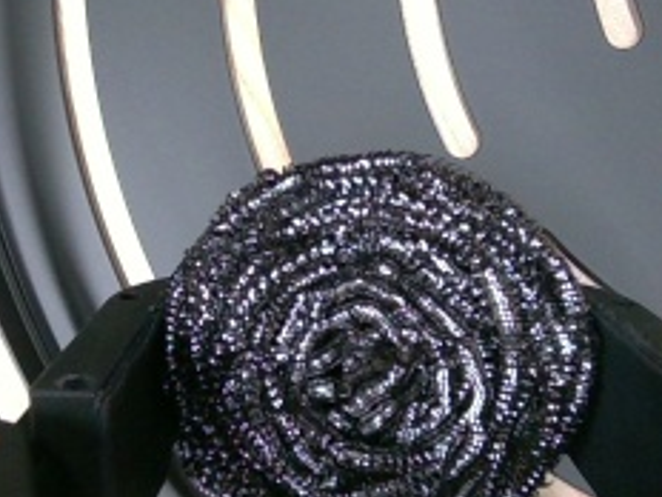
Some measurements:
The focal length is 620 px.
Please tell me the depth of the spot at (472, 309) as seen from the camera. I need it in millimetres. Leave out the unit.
78
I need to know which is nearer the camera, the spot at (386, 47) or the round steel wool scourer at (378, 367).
round steel wool scourer at (378, 367)
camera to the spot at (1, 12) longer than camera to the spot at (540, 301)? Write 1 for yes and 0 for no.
1
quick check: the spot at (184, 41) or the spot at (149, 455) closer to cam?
spot at (149, 455)
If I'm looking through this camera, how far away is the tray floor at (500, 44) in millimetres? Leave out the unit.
140
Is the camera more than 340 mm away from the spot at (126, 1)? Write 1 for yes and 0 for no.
0
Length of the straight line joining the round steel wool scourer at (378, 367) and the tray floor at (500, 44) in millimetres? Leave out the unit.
92
